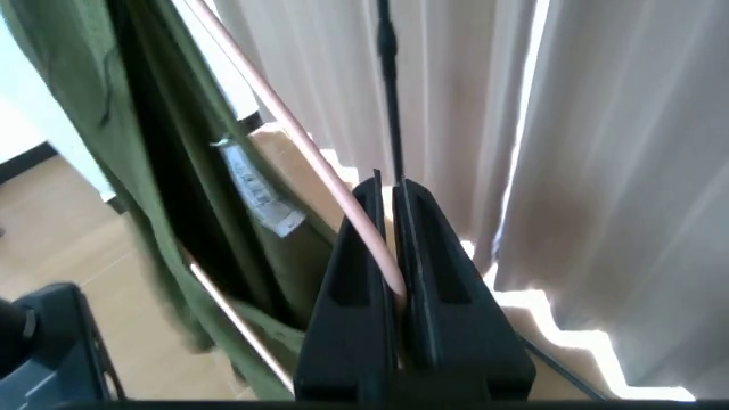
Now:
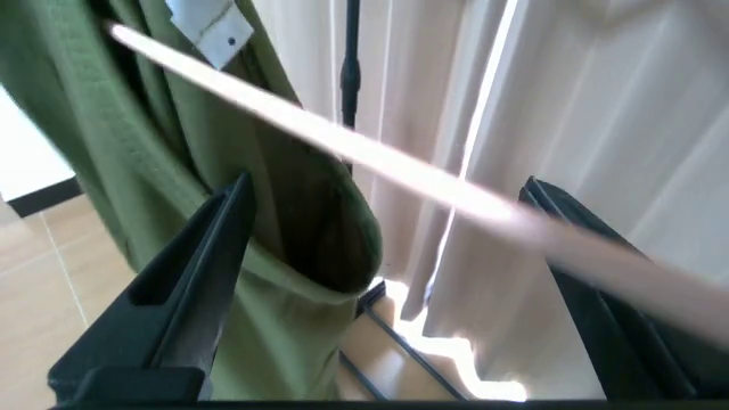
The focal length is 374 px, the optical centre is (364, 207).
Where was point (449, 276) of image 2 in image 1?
[516, 229]
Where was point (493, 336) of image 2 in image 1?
[570, 286]
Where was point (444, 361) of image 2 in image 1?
[520, 313]
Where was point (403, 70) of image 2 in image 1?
[443, 22]
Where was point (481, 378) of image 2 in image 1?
[560, 328]
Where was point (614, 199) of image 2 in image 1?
[699, 129]
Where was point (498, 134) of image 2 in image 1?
[554, 75]
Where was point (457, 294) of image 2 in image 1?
[526, 247]
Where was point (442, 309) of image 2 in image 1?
[512, 263]
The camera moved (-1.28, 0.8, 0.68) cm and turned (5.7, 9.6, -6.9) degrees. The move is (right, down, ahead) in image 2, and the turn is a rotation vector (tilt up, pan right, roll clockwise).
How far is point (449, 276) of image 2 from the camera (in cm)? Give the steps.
In image 1: (516, 229)
Lens distortion: small
Corrected for the turn = (516, 229) rotated by (-5.7, -9.6, 6.9) degrees = (443, 278)
Shift in x = 443 - 449 = -6 px, too small to triangulate
Depth ≈ 94.5 cm
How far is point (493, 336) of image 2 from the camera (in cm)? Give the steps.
In image 1: (570, 286)
Lens distortion: small
Corrected for the turn = (570, 286) rotated by (-5.7, -9.6, 6.9) degrees = (487, 338)
Shift in x = 487 - 493 = -6 px, too small to triangulate
Depth ≈ 94.8 cm
